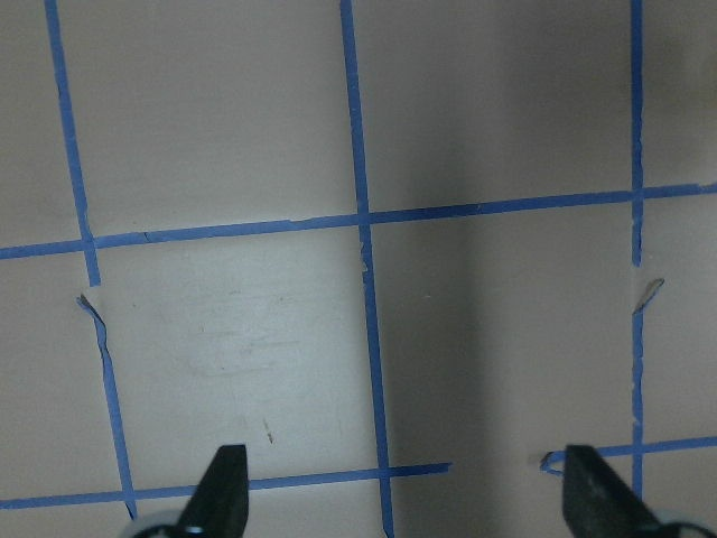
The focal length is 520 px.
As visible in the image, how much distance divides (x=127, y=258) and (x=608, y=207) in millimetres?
427

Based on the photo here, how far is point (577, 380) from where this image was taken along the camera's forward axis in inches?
18.95

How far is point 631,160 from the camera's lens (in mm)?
451

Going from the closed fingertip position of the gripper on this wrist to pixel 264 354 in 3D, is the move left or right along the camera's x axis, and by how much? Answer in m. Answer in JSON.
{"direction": "left", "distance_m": 0.101}

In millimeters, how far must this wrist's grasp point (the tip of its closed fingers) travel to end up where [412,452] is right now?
350

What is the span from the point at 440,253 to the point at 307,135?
155mm

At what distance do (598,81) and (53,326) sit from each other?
52.3cm

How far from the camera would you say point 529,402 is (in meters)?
0.484

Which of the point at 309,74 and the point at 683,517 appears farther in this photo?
the point at 683,517

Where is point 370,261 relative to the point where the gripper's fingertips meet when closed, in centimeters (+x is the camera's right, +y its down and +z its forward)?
(-0.6, -6.4, 30.0)

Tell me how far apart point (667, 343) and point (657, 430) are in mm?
86

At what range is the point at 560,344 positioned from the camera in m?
0.476

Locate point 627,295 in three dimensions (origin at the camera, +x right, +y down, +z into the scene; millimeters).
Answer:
(240, 25, 470)

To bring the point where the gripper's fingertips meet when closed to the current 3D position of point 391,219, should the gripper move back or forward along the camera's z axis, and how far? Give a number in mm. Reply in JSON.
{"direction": "forward", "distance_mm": 294}

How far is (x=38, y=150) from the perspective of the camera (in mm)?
439

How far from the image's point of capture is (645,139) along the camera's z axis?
1.472 ft

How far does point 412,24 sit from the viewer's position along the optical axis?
16.94 inches

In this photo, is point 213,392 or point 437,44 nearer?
point 437,44

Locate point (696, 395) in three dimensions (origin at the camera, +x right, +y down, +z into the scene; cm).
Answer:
(31.3, 12.0, 48.6)

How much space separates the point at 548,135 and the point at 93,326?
43.5 centimetres

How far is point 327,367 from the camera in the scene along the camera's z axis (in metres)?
0.474

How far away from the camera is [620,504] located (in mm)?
114

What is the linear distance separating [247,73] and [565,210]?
0.298 meters

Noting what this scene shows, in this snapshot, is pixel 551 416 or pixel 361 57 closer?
pixel 361 57

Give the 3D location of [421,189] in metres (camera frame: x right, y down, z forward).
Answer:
(0.051, -0.068, 0.452)
